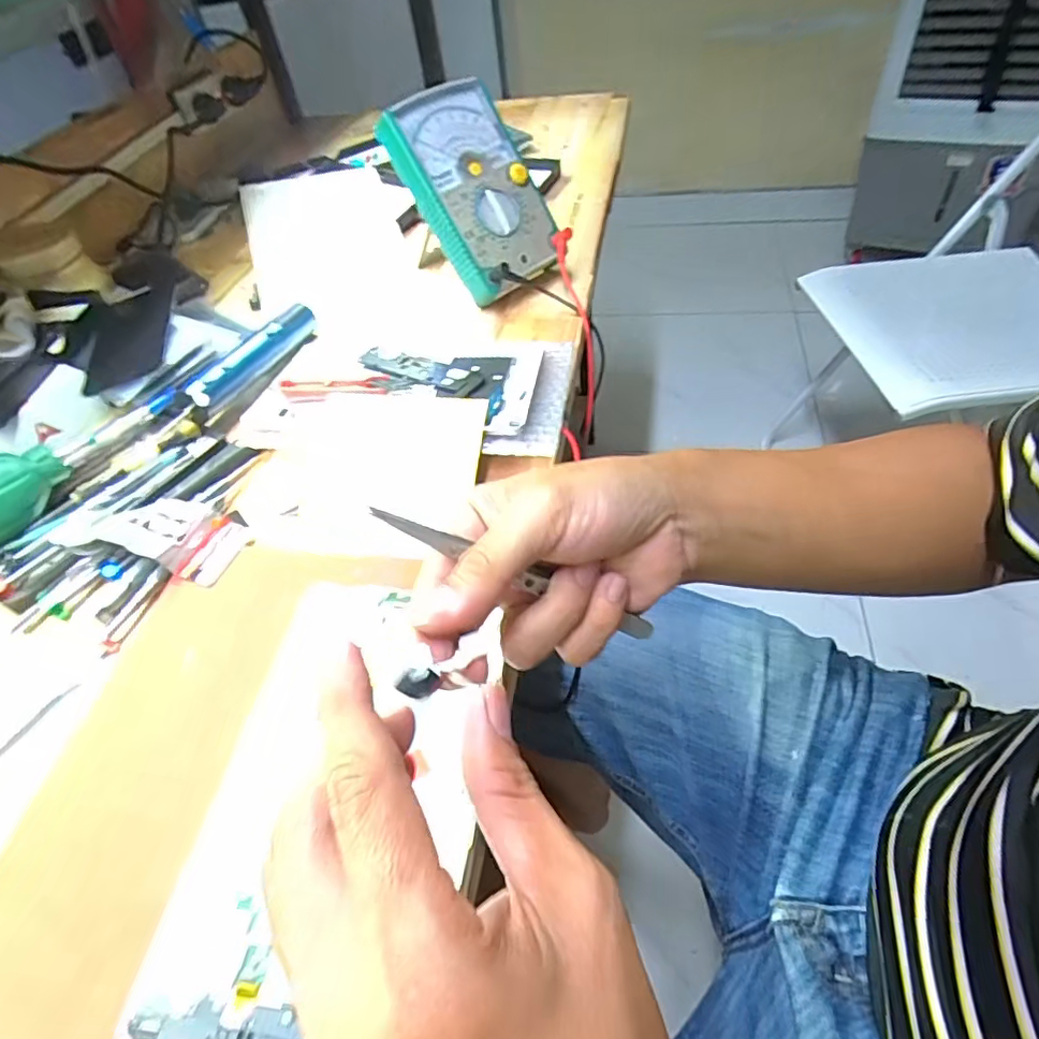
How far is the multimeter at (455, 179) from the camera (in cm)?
52.1
